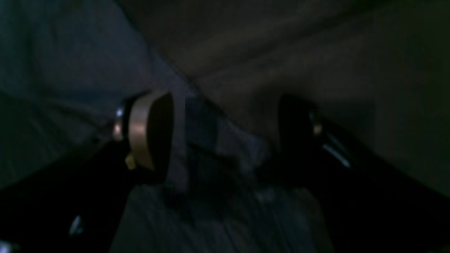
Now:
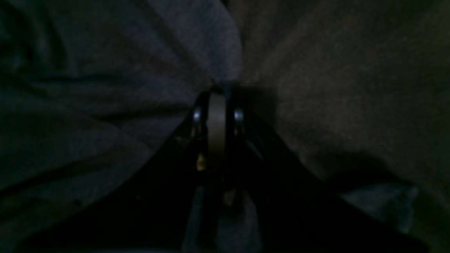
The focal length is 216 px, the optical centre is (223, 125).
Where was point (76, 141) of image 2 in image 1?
[52, 148]
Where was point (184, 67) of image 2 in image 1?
[100, 87]
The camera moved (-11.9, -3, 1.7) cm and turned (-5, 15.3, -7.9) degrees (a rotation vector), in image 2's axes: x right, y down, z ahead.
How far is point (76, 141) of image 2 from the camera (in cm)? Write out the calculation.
In image 1: (52, 148)
Lens distortion: small
Without the rotation = (52, 148) rotated by (5, -15.3, 7.9) degrees = (-71, 97)
Parallax in x = -71 - 76 = -147 px
Pixels from centre = -71 - 223 = -294 px
Depth = (focal length × move right - pixels from centre × move ahead) / parallax = (216 × (-11.9) - (-294) × 1.7) / (-147) = (-2570.4 - (-499.8)) / (-147) = -2070.6 / (-147) = 14.1 cm
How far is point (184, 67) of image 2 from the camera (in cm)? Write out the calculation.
In image 1: (100, 87)
Lens distortion: small
Without the rotation = (100, 87) rotated by (5, -15.3, 7.9) degrees = (13, 30)
Parallax in x = 13 - 184 = -171 px
Pixels from centre = 13 - 223 = -210 px
Depth = (focal length × move right - pixels from centre × move ahead) / parallax = (216 × (-11.9) - (-210) × 1.7) / (-171) = (-2570.4 - (-357)) / (-171) = -2213.4 / (-171) = 12.9 cm
